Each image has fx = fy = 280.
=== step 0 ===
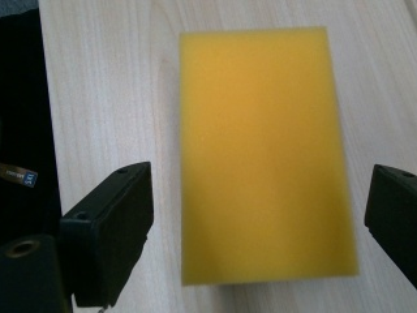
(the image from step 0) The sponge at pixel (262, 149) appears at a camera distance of 118 millimetres.
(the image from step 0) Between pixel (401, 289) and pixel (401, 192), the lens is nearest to pixel (401, 192).
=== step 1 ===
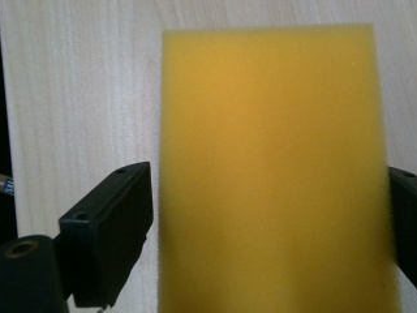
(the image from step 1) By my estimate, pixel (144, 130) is 128 millimetres from the camera.
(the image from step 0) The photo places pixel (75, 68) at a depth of 172 millimetres.
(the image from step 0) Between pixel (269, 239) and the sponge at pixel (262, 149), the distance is 37 millimetres.
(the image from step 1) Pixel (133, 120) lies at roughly 129 millimetres from the camera.
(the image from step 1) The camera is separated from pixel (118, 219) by 72 millimetres.
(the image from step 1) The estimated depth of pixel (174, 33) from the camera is 133 millimetres.
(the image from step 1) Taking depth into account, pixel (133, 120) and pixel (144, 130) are 6 millimetres apart.
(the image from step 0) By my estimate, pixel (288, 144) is 117 millimetres from the camera.
